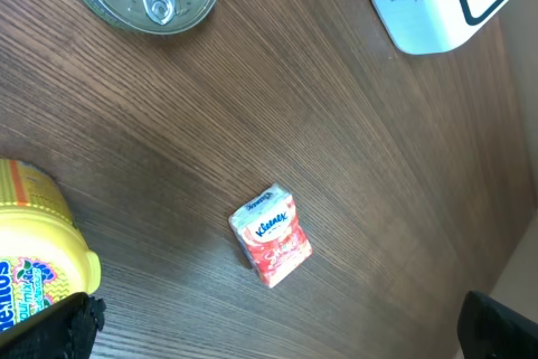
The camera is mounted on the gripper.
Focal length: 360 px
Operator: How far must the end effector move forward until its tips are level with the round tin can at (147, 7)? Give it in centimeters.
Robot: Estimated 13.0 cm.
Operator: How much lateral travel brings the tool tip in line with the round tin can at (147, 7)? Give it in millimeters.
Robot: Estimate: 65 mm to the left.
